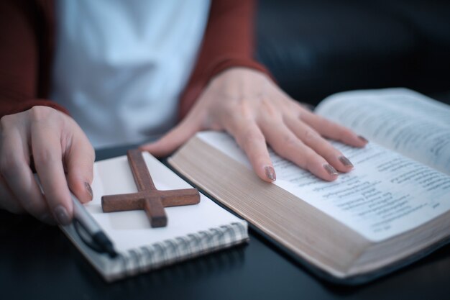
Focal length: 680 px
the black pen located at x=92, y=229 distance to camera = 45.8 centimetres
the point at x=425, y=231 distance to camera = 49.3 centimetres
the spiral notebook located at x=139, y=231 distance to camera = 47.0 centimetres
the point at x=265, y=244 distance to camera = 49.8 centimetres
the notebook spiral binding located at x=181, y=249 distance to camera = 46.5 centimetres
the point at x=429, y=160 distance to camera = 60.6 centimetres
